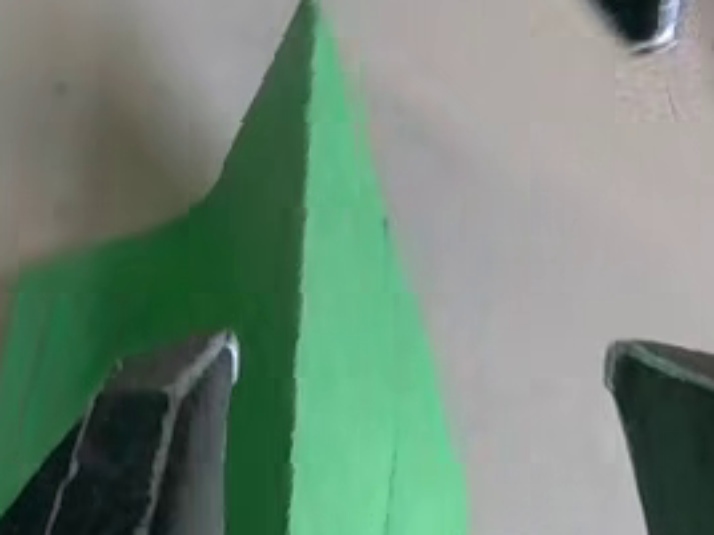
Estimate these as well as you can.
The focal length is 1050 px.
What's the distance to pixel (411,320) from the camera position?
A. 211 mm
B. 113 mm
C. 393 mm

A. 211 mm

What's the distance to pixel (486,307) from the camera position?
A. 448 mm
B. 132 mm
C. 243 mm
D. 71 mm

C. 243 mm

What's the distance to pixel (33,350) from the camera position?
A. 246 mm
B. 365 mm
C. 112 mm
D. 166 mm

D. 166 mm

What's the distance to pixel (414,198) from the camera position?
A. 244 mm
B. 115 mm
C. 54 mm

A. 244 mm

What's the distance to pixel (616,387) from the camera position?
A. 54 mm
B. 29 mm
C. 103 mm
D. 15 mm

C. 103 mm

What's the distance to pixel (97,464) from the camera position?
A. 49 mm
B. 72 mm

B. 72 mm

